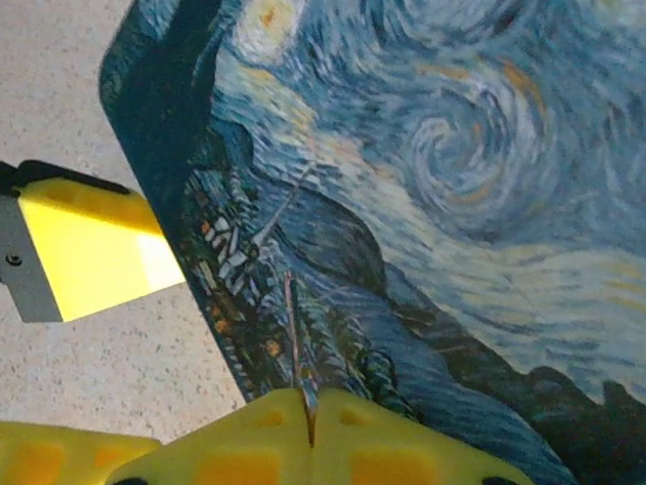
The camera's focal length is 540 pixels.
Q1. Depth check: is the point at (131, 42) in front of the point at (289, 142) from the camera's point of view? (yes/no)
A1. no

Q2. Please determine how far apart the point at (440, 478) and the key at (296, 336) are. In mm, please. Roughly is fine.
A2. around 48 millimeters

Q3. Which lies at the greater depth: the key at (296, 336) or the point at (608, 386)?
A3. the key at (296, 336)

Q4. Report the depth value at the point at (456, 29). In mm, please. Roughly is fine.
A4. around 92 millimeters

